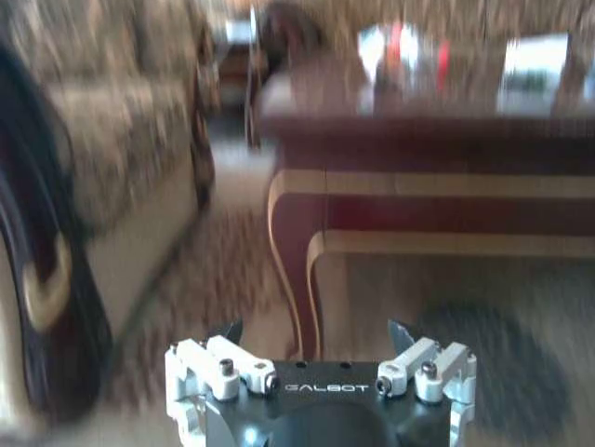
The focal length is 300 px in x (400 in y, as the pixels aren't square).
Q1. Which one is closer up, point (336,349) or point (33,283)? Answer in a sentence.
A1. Between point (336,349) and point (33,283), the one that comes first in depth is point (33,283).

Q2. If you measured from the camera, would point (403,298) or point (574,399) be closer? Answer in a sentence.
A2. Comparing how far point (403,298) and point (574,399) are from the camera, the nearer is point (574,399).

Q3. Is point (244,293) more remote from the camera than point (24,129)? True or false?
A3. true

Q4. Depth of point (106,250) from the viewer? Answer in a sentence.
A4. The picture puts point (106,250) at a depth of 73.5 centimeters.

